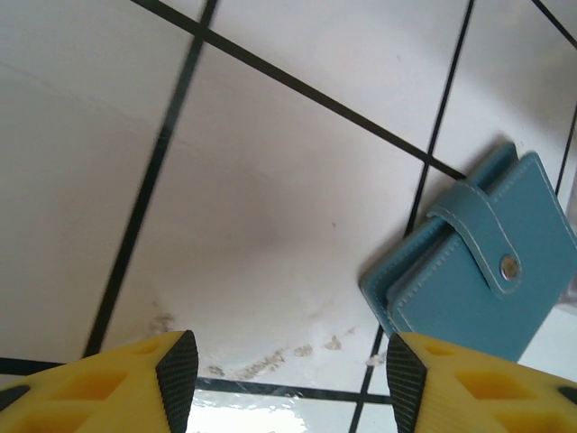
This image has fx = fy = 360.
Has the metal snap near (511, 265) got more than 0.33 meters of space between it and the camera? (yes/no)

No

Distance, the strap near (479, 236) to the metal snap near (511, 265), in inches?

Roughly 0.9 inches

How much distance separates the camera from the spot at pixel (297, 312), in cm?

Roughly 12.4 centimeters

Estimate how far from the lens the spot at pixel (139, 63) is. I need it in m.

Roughly 0.096 meters

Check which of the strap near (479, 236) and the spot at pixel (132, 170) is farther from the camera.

The strap near (479, 236)

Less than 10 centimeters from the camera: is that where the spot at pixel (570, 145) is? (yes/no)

No

